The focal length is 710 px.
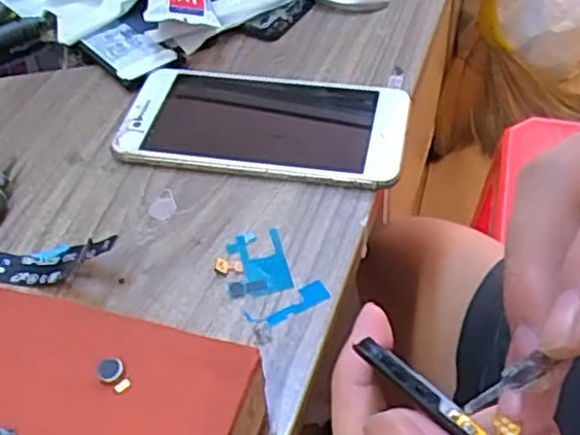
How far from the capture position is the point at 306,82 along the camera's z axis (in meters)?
0.415

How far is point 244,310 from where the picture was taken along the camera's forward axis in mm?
314

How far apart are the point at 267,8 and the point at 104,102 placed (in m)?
0.125

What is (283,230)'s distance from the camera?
13.55 inches

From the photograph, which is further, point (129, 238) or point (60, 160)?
point (60, 160)

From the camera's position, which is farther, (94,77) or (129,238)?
(94,77)

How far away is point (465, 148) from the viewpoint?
4.816ft

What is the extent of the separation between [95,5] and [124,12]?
28mm

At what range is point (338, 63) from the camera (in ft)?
1.419

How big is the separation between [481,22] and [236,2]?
1.003m

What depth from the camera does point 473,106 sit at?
1450 mm

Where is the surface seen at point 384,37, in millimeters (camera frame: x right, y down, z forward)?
(61, -116, 452)

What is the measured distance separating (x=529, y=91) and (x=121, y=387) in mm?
1411

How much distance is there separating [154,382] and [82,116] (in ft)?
0.710

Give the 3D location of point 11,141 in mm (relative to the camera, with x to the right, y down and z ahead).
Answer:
(-155, -42, 400)

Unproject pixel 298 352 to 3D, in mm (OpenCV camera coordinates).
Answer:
(4, 57, 298)

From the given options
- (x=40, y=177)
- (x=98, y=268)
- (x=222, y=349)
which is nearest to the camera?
(x=222, y=349)

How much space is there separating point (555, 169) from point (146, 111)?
0.262 meters

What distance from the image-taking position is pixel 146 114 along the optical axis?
1.300ft

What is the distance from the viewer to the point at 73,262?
0.327 metres

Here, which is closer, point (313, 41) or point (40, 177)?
point (40, 177)

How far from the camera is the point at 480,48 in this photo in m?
1.408

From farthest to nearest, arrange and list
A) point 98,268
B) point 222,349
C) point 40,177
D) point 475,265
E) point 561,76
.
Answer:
point 561,76
point 475,265
point 40,177
point 98,268
point 222,349
